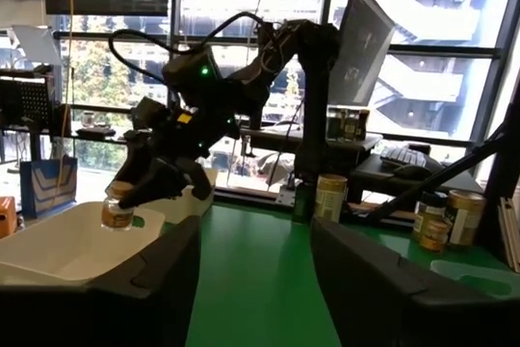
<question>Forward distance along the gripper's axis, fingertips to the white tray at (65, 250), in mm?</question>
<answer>Approximately 280 mm</answer>
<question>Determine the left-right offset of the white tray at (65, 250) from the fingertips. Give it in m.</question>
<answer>0.229 m to the left</answer>
